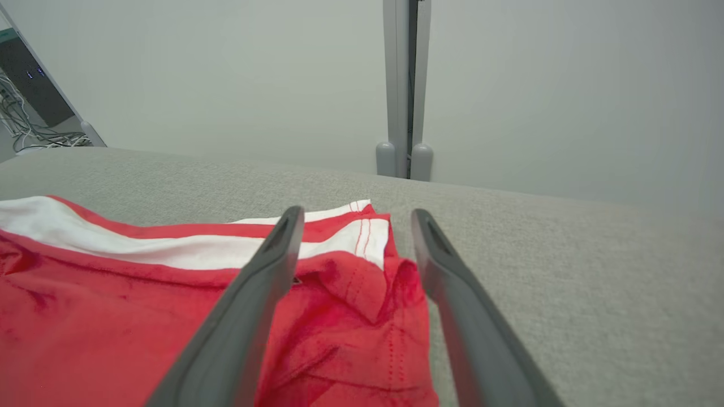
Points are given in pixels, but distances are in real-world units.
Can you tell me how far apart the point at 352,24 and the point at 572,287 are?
1.399 feet

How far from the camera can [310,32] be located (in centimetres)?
43.8

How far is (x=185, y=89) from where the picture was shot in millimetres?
602

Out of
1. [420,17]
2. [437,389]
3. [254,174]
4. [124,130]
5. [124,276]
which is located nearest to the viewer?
[437,389]

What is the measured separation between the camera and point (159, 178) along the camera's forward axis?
11.62 inches

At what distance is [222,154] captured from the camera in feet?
2.312

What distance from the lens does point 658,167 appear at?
0.395 m

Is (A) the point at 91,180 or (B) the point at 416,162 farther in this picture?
(B) the point at 416,162

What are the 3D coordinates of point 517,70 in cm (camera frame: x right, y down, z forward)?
(22.3, -18.3, 38.1)

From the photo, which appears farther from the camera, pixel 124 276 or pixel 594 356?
pixel 124 276

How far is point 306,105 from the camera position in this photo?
530 millimetres

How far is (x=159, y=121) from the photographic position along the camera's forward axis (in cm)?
70.6

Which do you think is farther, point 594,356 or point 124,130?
point 124,130

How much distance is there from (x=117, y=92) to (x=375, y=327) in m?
0.904

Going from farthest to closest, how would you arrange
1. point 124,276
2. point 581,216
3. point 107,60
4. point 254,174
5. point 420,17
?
point 107,60
point 420,17
point 254,174
point 581,216
point 124,276

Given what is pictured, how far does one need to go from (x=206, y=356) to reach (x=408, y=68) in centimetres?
46.9

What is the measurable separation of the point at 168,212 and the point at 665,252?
1.231 feet

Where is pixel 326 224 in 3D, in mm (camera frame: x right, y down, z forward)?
(-25, 17, 204)

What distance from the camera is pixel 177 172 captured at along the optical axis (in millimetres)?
302

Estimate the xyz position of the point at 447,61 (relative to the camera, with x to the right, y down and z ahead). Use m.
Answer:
(0.129, -0.206, 0.405)

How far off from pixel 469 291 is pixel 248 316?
55 mm

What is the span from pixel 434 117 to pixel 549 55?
176mm

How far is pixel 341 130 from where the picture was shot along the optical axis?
1.776 feet
